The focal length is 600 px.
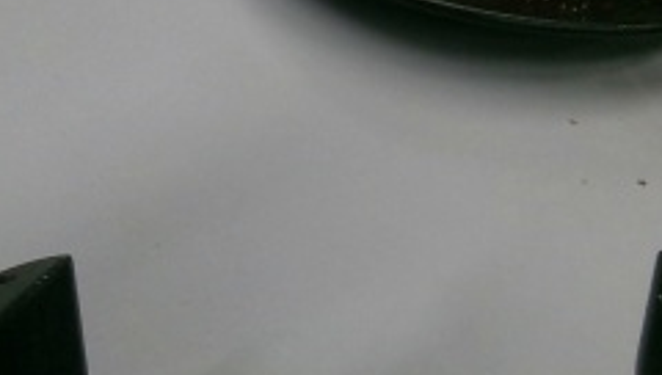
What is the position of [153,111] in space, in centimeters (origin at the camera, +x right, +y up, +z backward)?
(-5.2, 2.2, -17.4)

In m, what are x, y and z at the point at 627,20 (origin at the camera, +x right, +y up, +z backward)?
(0.085, 0.047, -0.180)

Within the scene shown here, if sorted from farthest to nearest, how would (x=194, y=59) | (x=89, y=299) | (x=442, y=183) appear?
(x=194, y=59) → (x=442, y=183) → (x=89, y=299)

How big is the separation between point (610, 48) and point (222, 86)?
129 millimetres

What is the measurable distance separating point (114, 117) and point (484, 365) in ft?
0.395

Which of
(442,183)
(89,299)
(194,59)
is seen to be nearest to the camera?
(89,299)

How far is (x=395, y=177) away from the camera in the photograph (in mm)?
164

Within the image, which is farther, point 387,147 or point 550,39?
point 550,39

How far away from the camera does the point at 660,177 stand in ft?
0.561

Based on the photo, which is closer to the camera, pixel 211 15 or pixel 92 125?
pixel 92 125

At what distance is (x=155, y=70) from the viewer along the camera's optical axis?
18.6 cm

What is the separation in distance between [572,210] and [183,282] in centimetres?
10.2

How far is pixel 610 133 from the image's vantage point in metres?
0.181

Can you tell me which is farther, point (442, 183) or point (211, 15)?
point (211, 15)

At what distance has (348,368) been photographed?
0.127 meters

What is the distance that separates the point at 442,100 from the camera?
185 millimetres

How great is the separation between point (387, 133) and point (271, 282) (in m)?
0.060

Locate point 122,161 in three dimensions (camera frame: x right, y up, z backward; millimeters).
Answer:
(-57, 7, -161)

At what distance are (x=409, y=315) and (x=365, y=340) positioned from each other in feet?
0.040

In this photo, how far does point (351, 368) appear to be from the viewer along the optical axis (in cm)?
12.7

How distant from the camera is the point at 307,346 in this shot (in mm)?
130

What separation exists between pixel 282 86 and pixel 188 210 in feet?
0.176

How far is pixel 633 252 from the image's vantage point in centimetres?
15.3
